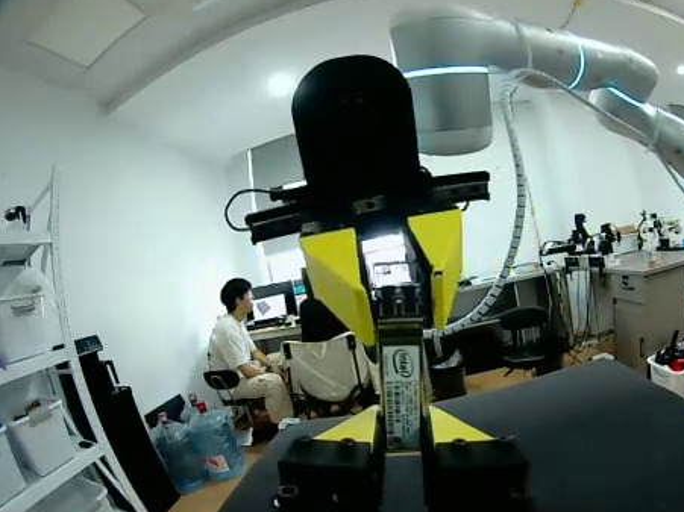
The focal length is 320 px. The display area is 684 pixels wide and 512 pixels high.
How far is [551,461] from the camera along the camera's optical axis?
259mm

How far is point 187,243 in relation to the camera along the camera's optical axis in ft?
8.638

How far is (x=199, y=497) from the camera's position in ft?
4.265

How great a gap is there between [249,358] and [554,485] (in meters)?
2.075

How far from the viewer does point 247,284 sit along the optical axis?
2.277 meters

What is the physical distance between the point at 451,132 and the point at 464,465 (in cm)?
29.3

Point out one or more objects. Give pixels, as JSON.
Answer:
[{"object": "optical module", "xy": [399, 359]}]

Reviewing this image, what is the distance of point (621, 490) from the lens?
0.157 m

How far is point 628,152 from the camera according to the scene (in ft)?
7.213

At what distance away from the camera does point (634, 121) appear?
33.2cm

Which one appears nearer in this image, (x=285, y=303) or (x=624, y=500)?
(x=624, y=500)

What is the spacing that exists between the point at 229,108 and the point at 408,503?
9.096 feet

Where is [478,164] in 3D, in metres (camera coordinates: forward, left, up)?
(2.732, -1.247, 0.897)

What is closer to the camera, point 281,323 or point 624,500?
point 624,500

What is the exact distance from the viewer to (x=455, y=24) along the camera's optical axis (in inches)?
9.31

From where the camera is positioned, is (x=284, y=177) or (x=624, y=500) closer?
(x=624, y=500)

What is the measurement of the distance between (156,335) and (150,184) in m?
1.191

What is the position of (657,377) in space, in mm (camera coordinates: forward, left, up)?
(958, -1632, -613)
